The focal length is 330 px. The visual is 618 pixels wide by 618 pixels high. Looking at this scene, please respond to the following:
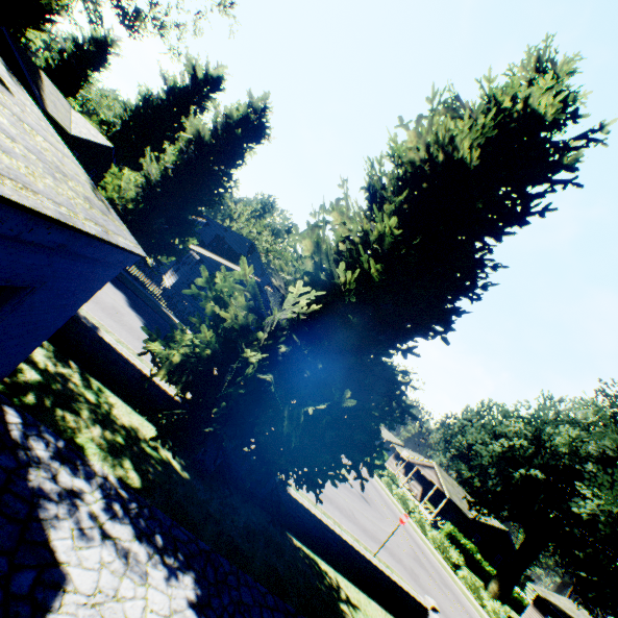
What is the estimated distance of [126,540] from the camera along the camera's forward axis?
5454mm

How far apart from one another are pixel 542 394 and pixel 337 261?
3507 centimetres

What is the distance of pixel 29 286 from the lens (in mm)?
4011

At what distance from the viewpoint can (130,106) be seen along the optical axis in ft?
138

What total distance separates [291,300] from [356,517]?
16373 millimetres

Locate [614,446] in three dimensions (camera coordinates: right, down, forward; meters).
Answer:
(25.00, 11.27, 27.04)

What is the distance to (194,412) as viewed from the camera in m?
8.07

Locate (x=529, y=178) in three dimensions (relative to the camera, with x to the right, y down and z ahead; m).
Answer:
(5.53, -3.26, 8.32)

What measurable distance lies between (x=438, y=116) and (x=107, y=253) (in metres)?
8.06

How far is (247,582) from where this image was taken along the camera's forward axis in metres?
6.91

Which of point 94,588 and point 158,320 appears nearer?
point 94,588

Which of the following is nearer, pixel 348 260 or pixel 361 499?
pixel 348 260

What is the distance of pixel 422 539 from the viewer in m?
29.2

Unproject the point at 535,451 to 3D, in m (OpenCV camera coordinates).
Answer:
(20.13, 12.72, 29.44)

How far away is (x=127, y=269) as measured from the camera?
925 inches

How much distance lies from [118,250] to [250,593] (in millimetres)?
7042

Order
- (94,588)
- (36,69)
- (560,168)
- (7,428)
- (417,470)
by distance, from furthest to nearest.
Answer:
(417,470), (36,69), (560,168), (7,428), (94,588)

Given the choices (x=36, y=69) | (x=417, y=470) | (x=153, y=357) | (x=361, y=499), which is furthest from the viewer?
(x=417, y=470)

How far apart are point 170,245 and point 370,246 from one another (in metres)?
19.7

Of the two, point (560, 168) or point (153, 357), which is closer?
point (153, 357)

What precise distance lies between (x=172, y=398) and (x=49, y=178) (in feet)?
24.2

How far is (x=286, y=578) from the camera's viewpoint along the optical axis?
319 inches

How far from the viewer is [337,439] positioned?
9.44 metres
